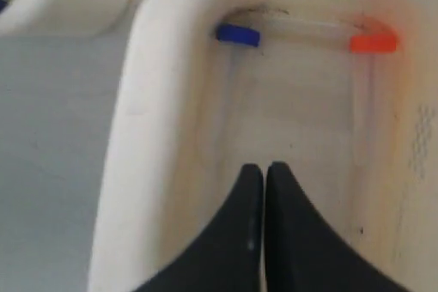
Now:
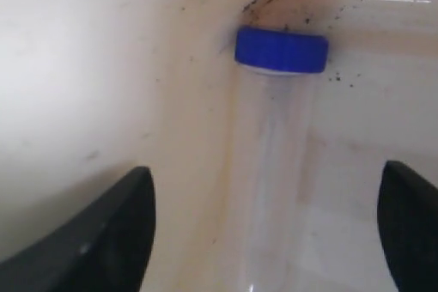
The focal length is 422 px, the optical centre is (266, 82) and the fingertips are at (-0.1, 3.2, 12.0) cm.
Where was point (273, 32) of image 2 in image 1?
[236, 26]
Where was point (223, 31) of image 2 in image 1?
[212, 26]
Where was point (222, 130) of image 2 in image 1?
[208, 72]
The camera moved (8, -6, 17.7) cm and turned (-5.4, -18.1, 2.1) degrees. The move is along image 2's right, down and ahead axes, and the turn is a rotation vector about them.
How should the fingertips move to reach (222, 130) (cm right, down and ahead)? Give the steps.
In image 1: (208, 72)
Lens distortion: small
Without the rotation = (208, 72) rotated by (5.4, 18.1, -2.1) degrees = (342, 31)
Disparity in x = 342 − 222 = 120 px
Pixels from centre = 342 − 266 = 76 px
Depth = (focal length × move right − pixels from centre × move ahead) / disparity = (422 × 8 − 76 × 17.7) / 120 = (3376 − 1345.2) / 120 = 2030.8 / 120 = 16.9 cm
Right of the camera = (x − centre x) × depth / focal length = (222 − 266) × 16.9 / 422 = -1.8 cm
Down from the camera = (y − centre y) × depth / focal length = (130 − 82) × 16.9 / 422 = 1.9 cm
Offset = (right, down, depth) − fingertips = (-1.8, 1.9, 16.9) − (-0.1, 3.2, 12.0) = (-1.7, -1.3, 4.9) cm
Would the fingertips close on that exact spot? no
